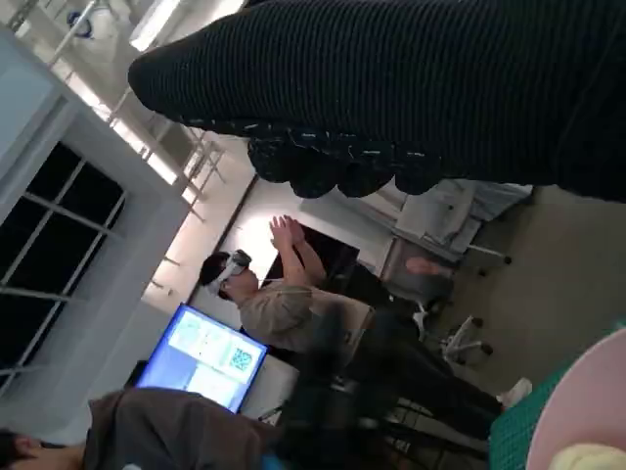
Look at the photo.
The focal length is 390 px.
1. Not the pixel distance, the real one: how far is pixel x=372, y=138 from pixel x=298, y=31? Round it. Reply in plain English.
3 cm
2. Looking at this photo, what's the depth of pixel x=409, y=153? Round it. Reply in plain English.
It's 8 cm away.
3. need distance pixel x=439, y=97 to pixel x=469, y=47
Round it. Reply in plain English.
The distance is about 1 cm.
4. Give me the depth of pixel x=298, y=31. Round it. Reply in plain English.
About 8 cm.
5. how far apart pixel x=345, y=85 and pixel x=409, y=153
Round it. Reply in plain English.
Close to 2 cm.
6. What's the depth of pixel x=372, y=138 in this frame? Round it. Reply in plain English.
Depth: 8 cm.
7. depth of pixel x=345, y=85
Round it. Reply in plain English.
Depth: 8 cm.
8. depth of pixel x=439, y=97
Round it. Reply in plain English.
7 cm.
